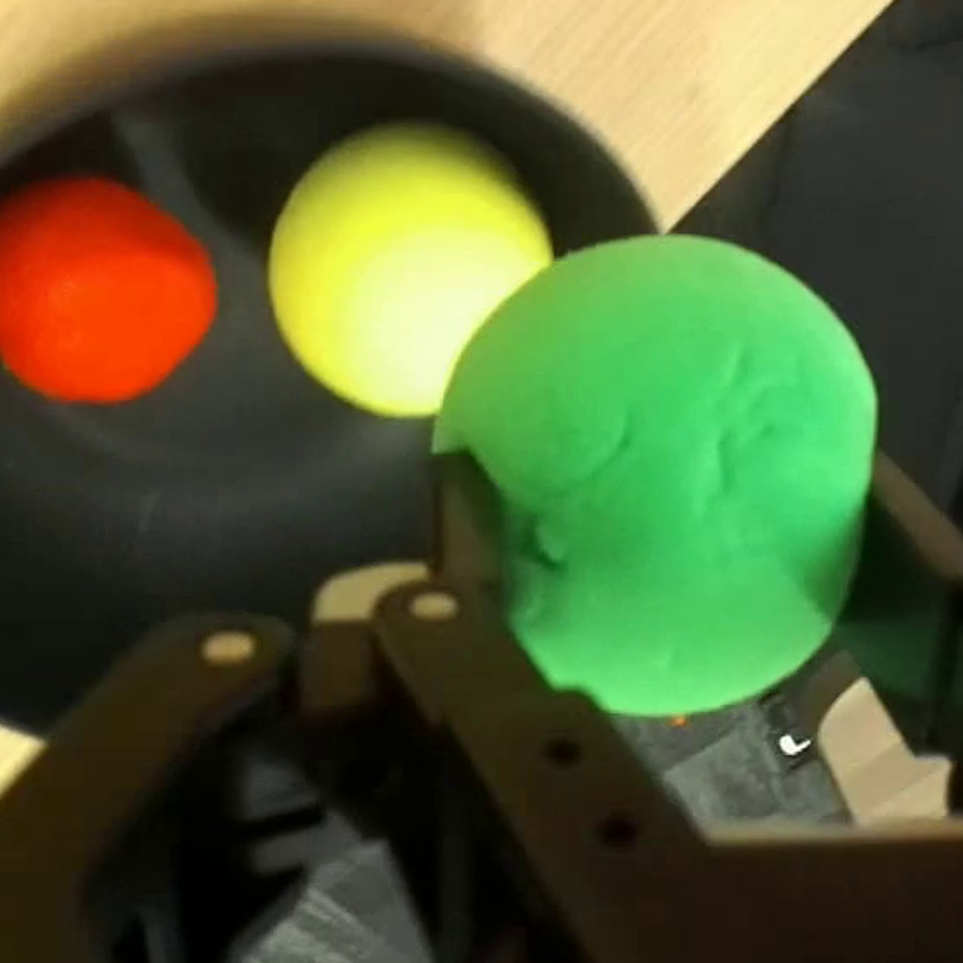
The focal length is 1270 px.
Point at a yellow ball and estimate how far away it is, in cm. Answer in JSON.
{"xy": [413, 234], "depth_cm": 24.3}
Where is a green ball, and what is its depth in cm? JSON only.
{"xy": [659, 407], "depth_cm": 15.0}
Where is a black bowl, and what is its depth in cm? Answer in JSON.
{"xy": [44, 520], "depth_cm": 29.3}
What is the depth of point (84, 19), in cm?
24.6
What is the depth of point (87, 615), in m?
0.290
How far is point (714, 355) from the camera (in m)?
0.151
